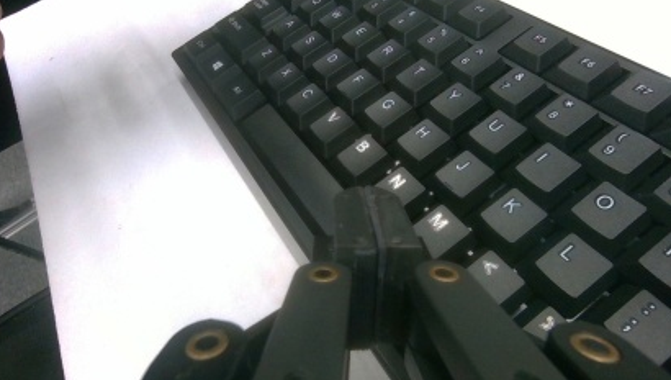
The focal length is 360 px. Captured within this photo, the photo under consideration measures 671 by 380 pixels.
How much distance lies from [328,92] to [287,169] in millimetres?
40

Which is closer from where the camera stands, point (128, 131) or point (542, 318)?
point (542, 318)

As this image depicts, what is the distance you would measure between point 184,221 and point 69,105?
0.130 metres

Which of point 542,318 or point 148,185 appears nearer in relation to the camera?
point 542,318

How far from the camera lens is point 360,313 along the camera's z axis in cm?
7.5

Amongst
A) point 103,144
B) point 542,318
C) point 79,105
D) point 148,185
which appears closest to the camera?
point 542,318

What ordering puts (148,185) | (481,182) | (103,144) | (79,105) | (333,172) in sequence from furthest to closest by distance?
1. (79,105)
2. (103,144)
3. (148,185)
4. (333,172)
5. (481,182)

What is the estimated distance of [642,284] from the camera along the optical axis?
8.9 cm

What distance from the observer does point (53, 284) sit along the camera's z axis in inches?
5.80

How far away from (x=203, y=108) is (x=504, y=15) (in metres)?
0.146

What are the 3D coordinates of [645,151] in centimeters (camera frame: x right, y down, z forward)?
(8.9, -1.1, 10.2)

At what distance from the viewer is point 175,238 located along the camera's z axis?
5.78 inches

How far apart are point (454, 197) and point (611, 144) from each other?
4.8 centimetres

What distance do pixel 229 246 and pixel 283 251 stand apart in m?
0.023

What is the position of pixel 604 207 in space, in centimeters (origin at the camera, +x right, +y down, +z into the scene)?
(7.3, 0.5, 9.7)

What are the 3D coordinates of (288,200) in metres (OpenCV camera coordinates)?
(-0.017, 0.004, 0.126)

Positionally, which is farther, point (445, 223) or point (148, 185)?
point (148, 185)

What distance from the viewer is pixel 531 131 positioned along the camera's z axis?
0.118 metres

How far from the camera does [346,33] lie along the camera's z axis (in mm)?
163

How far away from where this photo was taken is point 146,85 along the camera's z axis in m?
0.205

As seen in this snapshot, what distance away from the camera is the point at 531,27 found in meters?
0.139

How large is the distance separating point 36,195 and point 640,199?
0.814 ft

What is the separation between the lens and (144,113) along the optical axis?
0.192m
